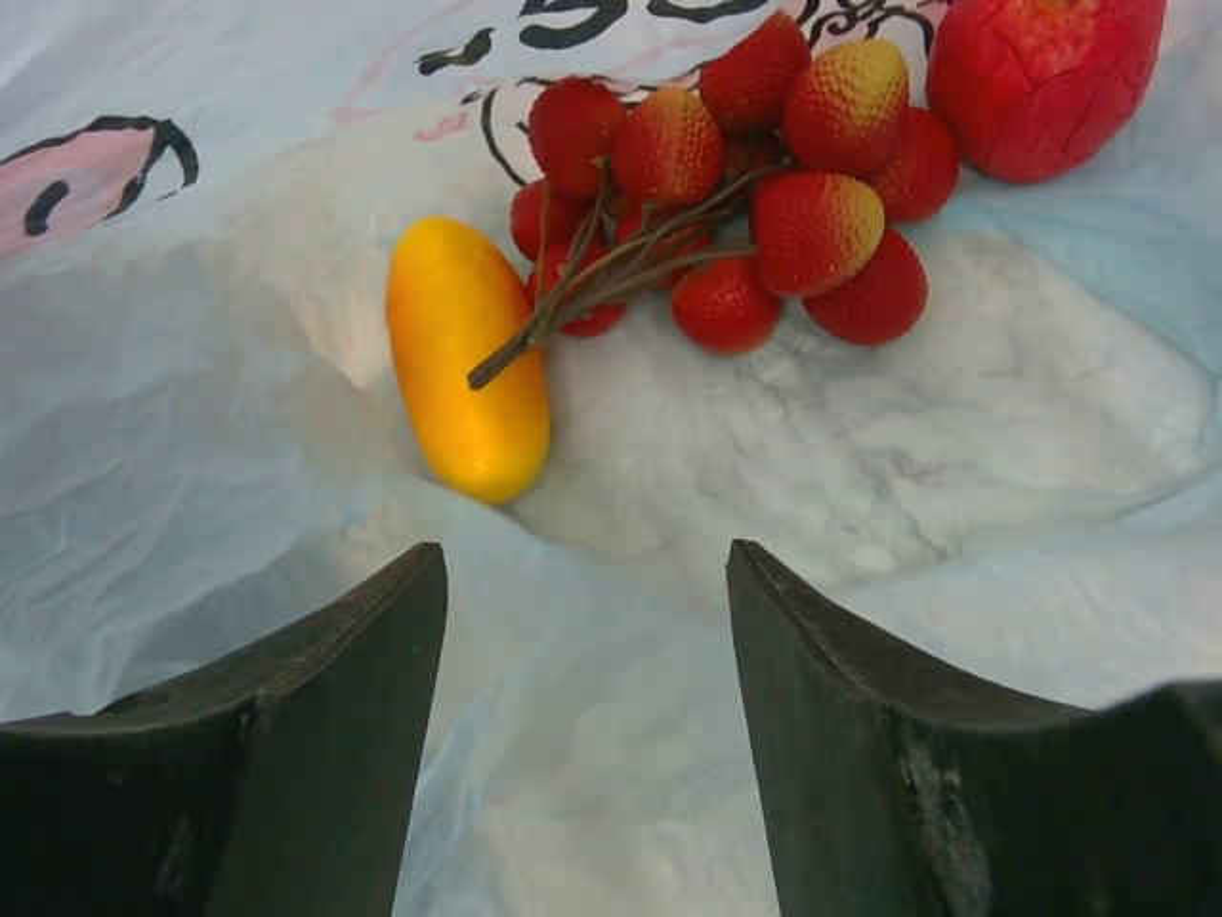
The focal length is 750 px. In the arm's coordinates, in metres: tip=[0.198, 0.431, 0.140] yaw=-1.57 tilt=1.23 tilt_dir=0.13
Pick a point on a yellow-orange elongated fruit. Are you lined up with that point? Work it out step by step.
Yellow-orange elongated fruit: at (466, 356)
Spot straight below the gripper: (718, 628)
Gap right in the picture ≈ -0.069 m
Gap up in the picture ≈ 0.088 m
Picture right, in the arm's axes = (cos(yaw), sin(yaw)) = (cos(-1.57), sin(-1.57)) = (0.001, -1.000)
Picture up, in the arm's axes = (-sin(yaw), cos(yaw)) = (1.000, 0.001)
Move = gap right · picture right + gap up · picture up = -0.069 · (0.001, -1.000) + 0.088 · (1.000, 0.001) = (0.088, 0.069) m
New position = tip + move = (0.198, 0.431) + (0.088, 0.069) = (0.286, 0.500) m
Length of the move = √(0.088² + 0.069²) = 0.112 m
Lined up (within 0.02 m)? 0.112 ≥ 0.02, so no
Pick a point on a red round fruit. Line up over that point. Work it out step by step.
Red round fruit: at (1041, 77)
Spot straight below the gripper: (718, 628)
Gap right in the picture ≈ 0.116 m
Gap up in the picture ≈ 0.145 m
Picture right, in the arm's axes = (cos(yaw), sin(yaw)) = (cos(-1.57), sin(-1.57)) = (0.001, -1.000)
Picture up, in the arm's axes = (-sin(yaw), cos(yaw)) = (1.000, 0.001)
Move = gap right · picture right + gap up · picture up = 0.116 · (0.001, -1.000) + 0.145 · (1.000, 0.001) = (0.145, -0.116) m
New position = tip + move = (0.198, 0.431) + (0.145, -0.116) = (0.343, 0.315) m
Length of the move = √(0.145² + (-0.116)²) = 0.186 m
Lined up to begin with (within 0.02 m)? 0.186 ≥ 0.02, so no
